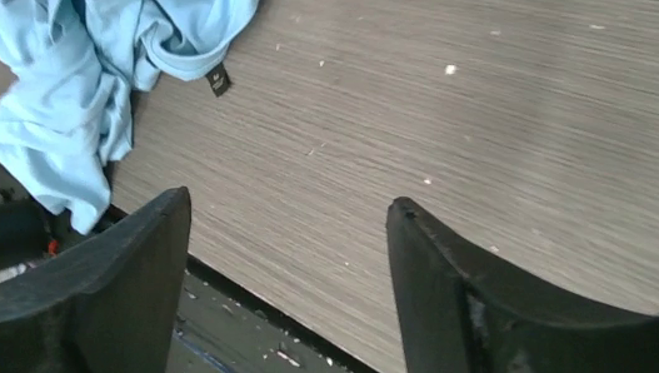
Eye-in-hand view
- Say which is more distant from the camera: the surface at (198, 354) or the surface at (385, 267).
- The surface at (198, 354) lies farther out.
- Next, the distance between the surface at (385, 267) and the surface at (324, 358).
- Just about 85 mm.
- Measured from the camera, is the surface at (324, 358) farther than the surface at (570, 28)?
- Yep.
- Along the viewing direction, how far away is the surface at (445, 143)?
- About 292 mm.
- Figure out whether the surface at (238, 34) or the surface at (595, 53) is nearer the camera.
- The surface at (595, 53), by the look of it.
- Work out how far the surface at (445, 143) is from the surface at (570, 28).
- Straight line: 82 mm.
